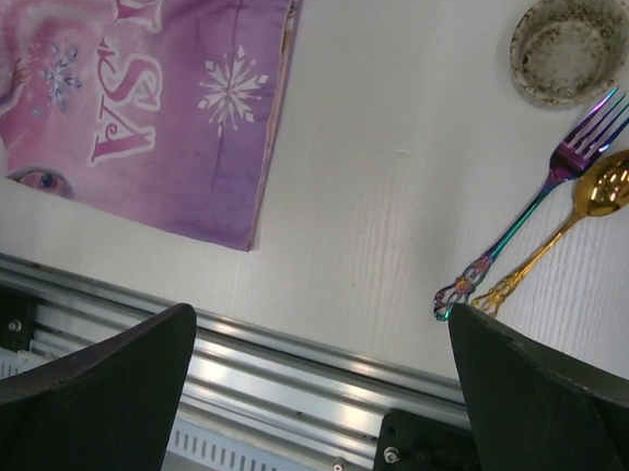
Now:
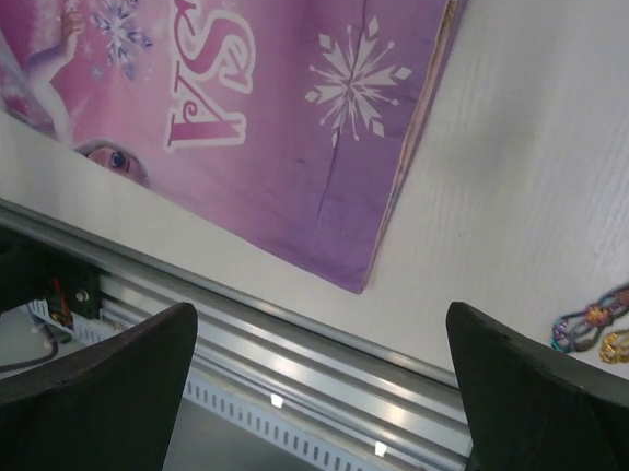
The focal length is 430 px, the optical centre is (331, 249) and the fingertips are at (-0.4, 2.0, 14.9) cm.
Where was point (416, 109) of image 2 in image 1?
[274, 101]
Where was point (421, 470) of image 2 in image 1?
[340, 459]
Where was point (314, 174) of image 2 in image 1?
[207, 162]
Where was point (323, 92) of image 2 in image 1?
[210, 99]
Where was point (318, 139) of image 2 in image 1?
[209, 134]
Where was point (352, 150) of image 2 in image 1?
[233, 137]
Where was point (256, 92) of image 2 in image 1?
[163, 108]
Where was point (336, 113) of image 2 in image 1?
[220, 111]
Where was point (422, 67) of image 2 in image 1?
[275, 73]
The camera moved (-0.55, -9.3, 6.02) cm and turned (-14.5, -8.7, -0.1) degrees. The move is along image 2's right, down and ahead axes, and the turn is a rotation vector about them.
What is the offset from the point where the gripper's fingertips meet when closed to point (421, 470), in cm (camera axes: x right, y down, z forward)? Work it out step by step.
Same point in image 1: (340, 459)
Lens distortion: small
Without the rotation = (340, 459) rotated by (14.5, 8.7, 0.1) degrees = (403, 339)
Disparity in y = 339 − 470 = -131 px
Pixels from centre = 339 − 249 = 90 px
Depth = (focal length × move down − pixels from centre × move ahead) / disparity = (430 × (-9.3) − 90 × 6.02) / (-131) = (-3999 − 541.8) / (-131) = -4540.8 / (-131) = 34.7 cm
Right of the camera ≈ 7.4 cm
Down from the camera ≈ 18.0 cm
Offset = (right, down, depth) − fingertips = (7.4, 18.0, 34.7) − (-0.4, 2.0, 14.9) = (7.8, 16.0, 19.8) cm
Would closing now pinch that exact spot? no
